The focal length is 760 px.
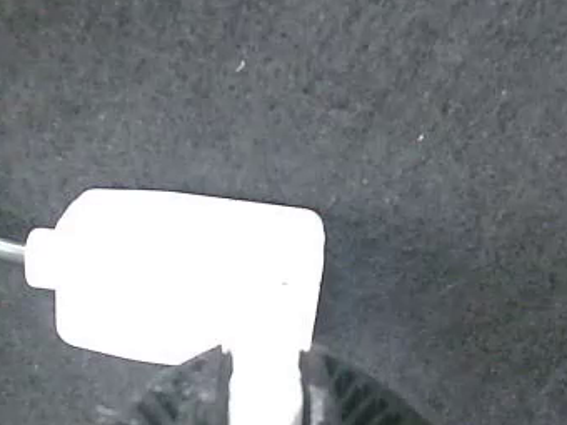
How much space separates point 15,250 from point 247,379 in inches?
2.36

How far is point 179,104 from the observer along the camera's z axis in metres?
0.144

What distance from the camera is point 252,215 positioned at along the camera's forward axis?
14.3cm

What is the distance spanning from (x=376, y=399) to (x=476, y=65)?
0.063 m

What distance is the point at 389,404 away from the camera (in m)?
0.113

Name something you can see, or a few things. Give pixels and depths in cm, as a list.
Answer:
- white outlet block [184, 290]: 13.9 cm

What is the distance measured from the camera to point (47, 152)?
0.149 metres

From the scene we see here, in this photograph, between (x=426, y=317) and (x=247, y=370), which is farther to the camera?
(x=426, y=317)

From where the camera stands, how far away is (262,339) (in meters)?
0.130

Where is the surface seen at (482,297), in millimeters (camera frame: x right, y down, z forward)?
(41, 17, 152)

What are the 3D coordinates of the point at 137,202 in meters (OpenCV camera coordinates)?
(-0.028, -0.002, 0.146)

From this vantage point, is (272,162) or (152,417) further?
(272,162)

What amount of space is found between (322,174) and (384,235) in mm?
18

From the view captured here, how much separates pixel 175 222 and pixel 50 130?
0.030 meters

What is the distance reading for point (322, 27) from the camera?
137mm

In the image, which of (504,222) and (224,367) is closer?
(224,367)

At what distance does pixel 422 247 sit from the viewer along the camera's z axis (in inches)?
5.89

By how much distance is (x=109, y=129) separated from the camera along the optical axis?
14.6 centimetres
